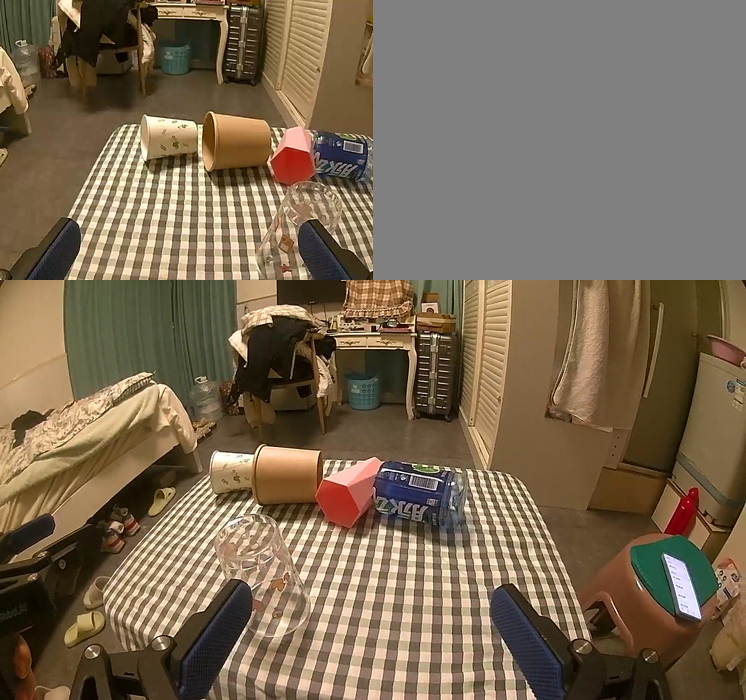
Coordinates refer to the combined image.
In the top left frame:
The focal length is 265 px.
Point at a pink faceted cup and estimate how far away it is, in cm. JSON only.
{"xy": [293, 156], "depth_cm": 36.0}
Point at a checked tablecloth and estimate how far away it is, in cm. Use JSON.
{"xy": [182, 238], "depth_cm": 29.5}
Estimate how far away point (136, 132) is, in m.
0.505
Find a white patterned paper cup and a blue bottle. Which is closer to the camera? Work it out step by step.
White patterned paper cup: pixel (168, 136), depth ≈ 39.9 cm
Blue bottle: pixel (344, 155), depth ≈ 36.2 cm
Depths: 36.2 < 39.9
Closer: blue bottle
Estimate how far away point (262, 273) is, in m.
0.253
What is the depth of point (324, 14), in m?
1.146
